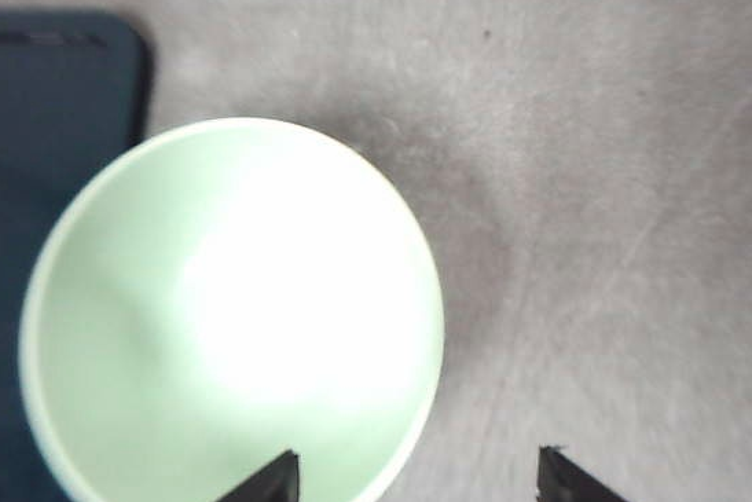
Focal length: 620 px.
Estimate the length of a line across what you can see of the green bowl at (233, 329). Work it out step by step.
Physical span ≈ 14.1 cm
Opposite edges: (21, 331), (443, 339)
Apparent span = √((443 - 21)² + (339 - 331)²) = 422 px
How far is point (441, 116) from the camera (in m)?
0.25
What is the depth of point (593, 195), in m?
0.23
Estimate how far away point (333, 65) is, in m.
0.26
